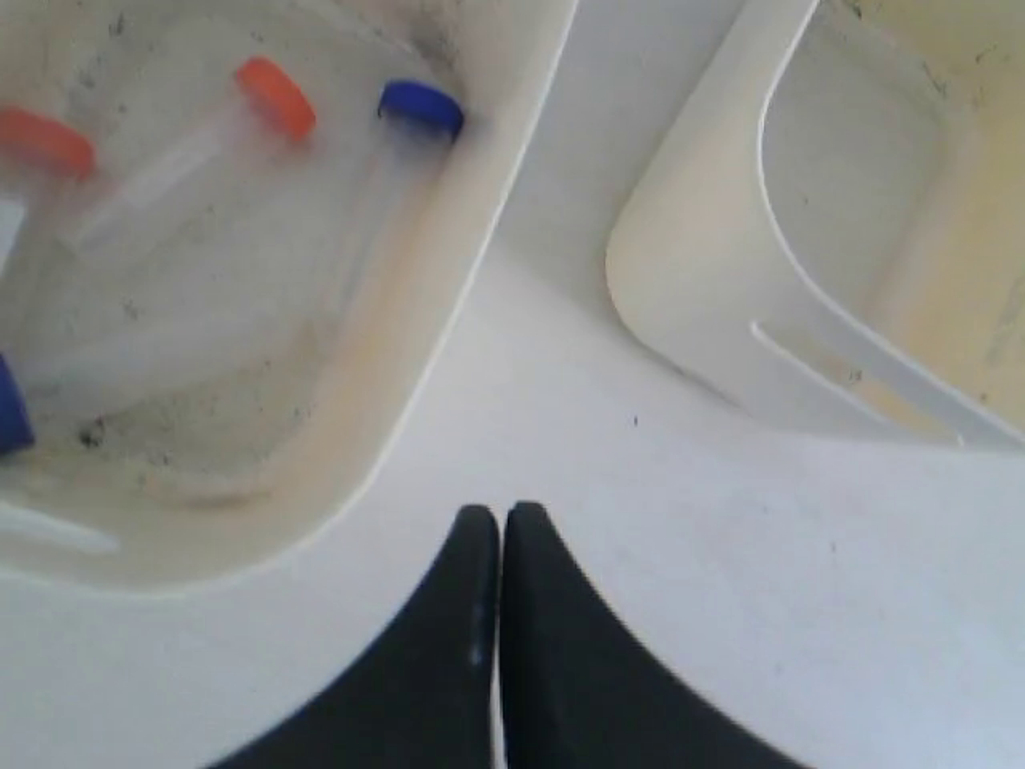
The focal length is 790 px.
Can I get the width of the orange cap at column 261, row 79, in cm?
1.7 centimeters
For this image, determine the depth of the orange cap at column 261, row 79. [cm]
32.7 centimeters
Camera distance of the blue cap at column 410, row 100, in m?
0.324 meters
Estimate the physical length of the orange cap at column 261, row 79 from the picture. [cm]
3.7 centimeters
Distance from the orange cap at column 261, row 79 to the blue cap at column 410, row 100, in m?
0.062 meters
